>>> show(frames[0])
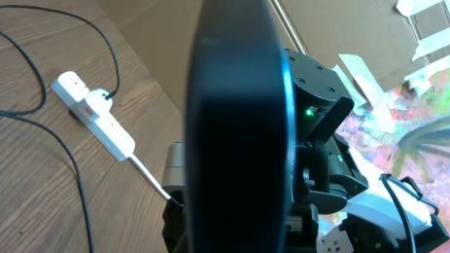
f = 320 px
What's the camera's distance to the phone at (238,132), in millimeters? Approx. 41 millimetres.
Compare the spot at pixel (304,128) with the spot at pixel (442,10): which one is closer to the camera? The spot at pixel (304,128).
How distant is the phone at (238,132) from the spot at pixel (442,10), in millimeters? Approx. 1092 millimetres.
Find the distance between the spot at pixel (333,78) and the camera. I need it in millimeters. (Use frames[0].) Approx. 250 millimetres.
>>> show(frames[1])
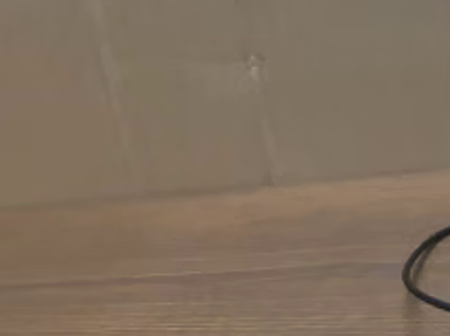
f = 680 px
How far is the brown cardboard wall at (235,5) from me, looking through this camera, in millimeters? Approx. 602 millimetres.
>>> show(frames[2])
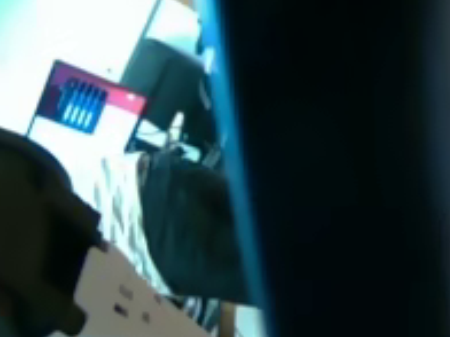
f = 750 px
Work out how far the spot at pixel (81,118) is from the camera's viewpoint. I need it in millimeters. Approx. 2905 millimetres.
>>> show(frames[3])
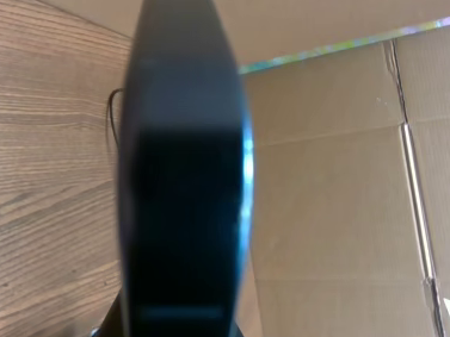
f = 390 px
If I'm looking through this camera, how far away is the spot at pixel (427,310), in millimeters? Approx. 1020 millimetres.
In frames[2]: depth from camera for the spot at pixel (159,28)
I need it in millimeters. Approx. 3789 millimetres.
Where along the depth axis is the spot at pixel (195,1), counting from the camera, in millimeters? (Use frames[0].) Approx. 905 millimetres.
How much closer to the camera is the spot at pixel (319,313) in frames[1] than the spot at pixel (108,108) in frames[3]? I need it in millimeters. 168 millimetres.
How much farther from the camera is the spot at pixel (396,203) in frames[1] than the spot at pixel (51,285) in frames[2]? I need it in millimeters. 241 millimetres.
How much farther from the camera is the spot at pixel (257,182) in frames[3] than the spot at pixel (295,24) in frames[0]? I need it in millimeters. 237 millimetres.
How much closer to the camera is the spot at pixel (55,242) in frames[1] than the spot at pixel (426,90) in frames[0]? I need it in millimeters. 346 millimetres.
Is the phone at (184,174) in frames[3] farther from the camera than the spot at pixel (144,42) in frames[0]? No.
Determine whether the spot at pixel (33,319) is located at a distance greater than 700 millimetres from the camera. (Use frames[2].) No.
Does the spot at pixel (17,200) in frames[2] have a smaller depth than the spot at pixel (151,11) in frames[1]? Yes.
